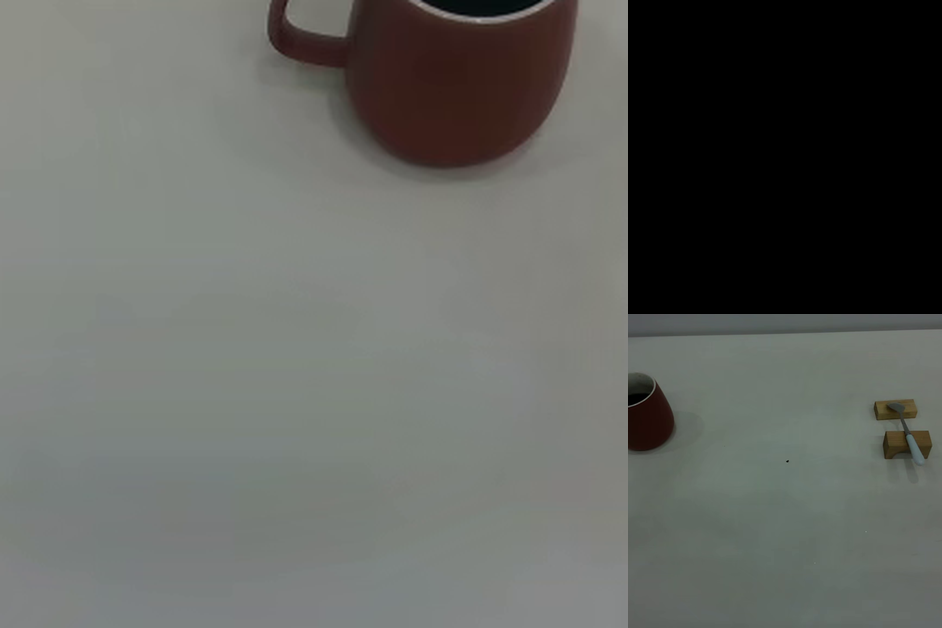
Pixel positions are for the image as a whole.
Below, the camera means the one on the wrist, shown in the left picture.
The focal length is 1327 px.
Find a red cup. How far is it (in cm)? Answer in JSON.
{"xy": [461, 47], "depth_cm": 49.3}
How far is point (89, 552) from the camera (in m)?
0.49
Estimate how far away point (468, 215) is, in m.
0.55
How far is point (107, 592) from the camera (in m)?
0.49
